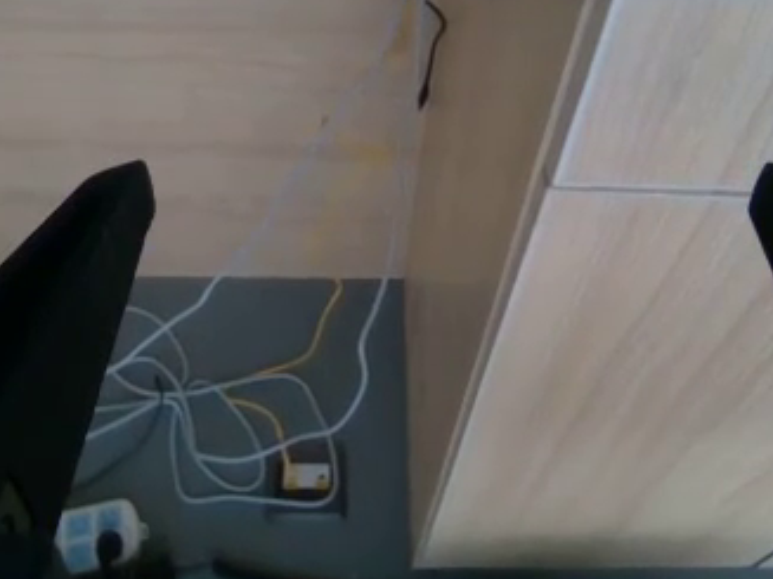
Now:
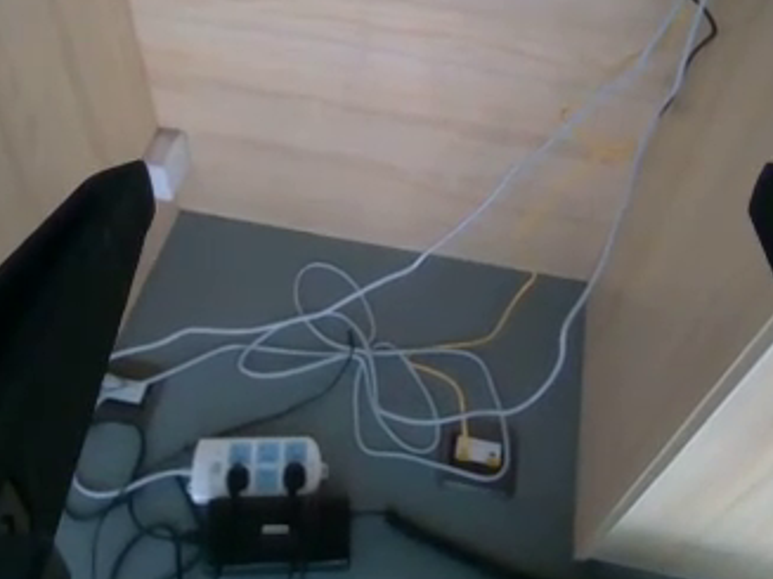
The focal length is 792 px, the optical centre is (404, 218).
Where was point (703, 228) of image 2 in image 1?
[453, 228]
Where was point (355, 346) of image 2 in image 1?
[166, 390]
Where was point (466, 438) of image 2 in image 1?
[292, 465]
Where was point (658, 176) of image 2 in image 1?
[428, 172]
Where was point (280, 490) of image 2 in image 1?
[93, 564]
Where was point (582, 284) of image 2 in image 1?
[399, 283]
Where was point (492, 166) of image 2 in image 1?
[276, 182]
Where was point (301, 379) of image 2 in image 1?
[111, 435]
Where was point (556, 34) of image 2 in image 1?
[299, 42]
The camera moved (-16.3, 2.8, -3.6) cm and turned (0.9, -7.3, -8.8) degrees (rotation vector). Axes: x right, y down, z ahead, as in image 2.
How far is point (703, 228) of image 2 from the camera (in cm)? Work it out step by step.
In image 1: (453, 228)
Lens distortion: small
Corrected for the turn = (453, 228) rotated by (-0.9, 7.3, 8.8) degrees = (552, 256)
Parallax in x = 552 - 703 = -151 px
Pixels from centre = 552 - 404 = 148 px
Depth = (focal length · move right - pixels from centre · move ahead) / parallax = (792 · (-16.3) - 148 · (-3.6)) / (-151) = (-12909.6 - (-532.8)) / (-151) = -12376.8 / (-151) = 82.0 cm
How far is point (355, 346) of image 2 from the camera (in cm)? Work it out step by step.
In image 1: (166, 390)
Lens distortion: small
Corrected for the turn = (166, 390) rotated by (-0.9, 7.3, 8.8) degrees = (248, 368)
Parallax in x = 248 - 355 = -107 px
Pixels from centre = 248 - 404 = -156 px
Depth = (focal length · move right - pixels from centre · move ahead) / parallax = (792 · (-16.3) - (-156) · (-3.6)) / (-107) = (-12909.6 - 561.6) / (-107) = -13471.2 / (-107) = 125.9 cm
